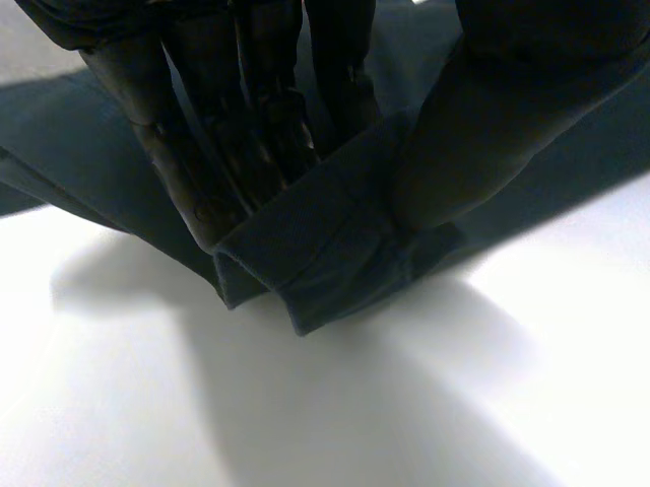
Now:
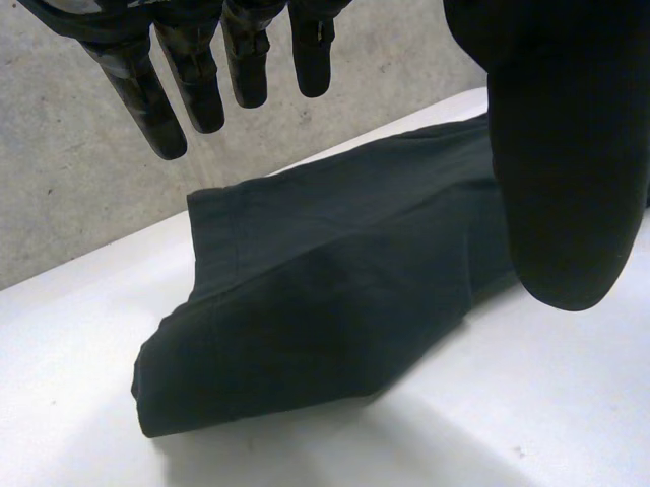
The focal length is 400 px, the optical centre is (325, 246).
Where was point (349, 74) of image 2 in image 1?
out of view
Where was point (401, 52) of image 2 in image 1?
out of view
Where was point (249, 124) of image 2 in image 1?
out of view
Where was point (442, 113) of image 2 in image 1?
out of view
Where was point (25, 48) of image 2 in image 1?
out of view
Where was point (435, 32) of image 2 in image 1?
out of view
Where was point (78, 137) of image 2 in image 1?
out of view
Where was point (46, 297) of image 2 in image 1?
out of view
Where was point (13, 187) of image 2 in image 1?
out of view
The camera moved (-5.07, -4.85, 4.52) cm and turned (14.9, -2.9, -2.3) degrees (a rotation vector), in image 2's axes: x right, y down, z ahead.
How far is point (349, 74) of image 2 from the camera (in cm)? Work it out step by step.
Same point in image 1: out of view, so can't triangulate
Depth ≈ 75.9 cm
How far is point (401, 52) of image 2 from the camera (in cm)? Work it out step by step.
Same point in image 1: out of view, so can't triangulate
Depth ≈ 81.1 cm
